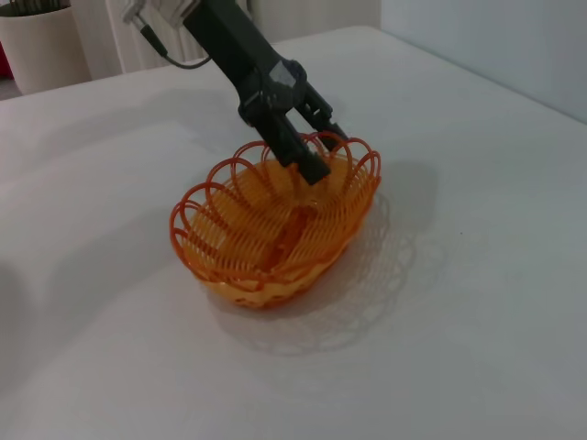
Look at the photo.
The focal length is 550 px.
Q1. At which pixel can you see the white table, and how far away, in centimeters?
A1. (476, 302), 34.2 cm

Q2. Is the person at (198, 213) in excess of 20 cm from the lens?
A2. This photo doesn't show any person.

Q3. I want to know how far the basket at (276, 220) is from the camera.
A3. approximately 39.5 cm

Q4. What is the depth value of the spot at (288, 194)?
A4. approximately 41.6 cm

